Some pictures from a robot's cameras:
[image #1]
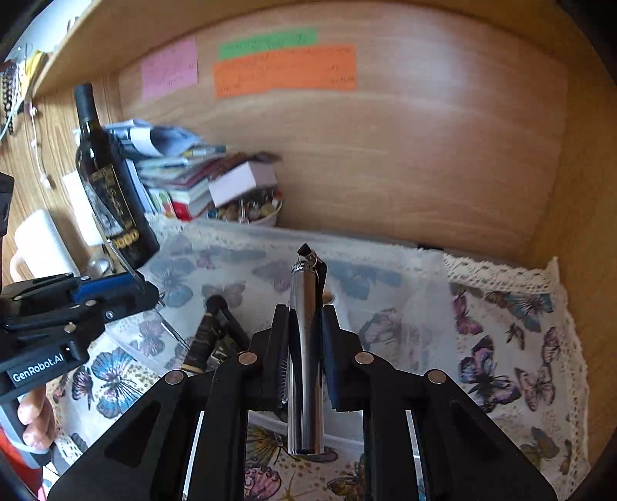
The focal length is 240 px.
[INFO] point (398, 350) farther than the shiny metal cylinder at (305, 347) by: 8.8 cm
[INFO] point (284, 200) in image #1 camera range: 36.3 cm
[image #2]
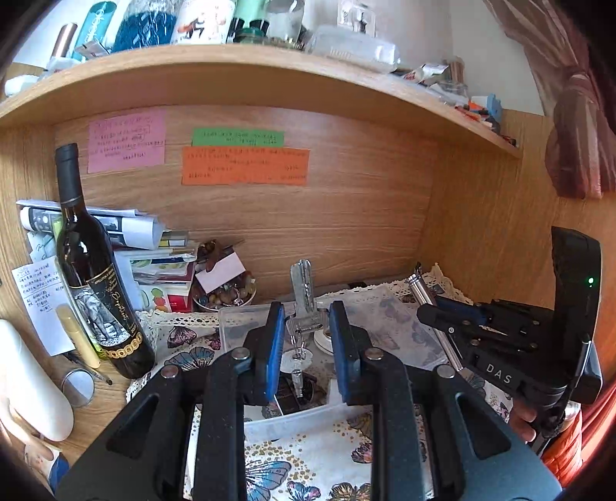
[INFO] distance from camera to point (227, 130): 31.1 cm
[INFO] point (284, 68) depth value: 12.8 cm
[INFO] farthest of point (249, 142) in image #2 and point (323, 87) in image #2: point (249, 142) in image #2
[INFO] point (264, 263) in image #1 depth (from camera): 29.0 cm
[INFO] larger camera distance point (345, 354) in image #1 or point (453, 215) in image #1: point (453, 215) in image #1
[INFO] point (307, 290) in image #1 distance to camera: 12.0 cm
